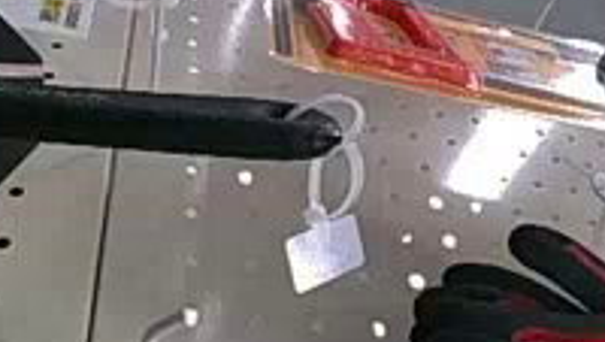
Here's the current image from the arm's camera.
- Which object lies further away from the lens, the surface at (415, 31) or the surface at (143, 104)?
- the surface at (415, 31)
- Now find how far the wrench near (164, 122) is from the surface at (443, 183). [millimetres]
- 302 millimetres
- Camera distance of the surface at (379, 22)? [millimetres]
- 350 millimetres
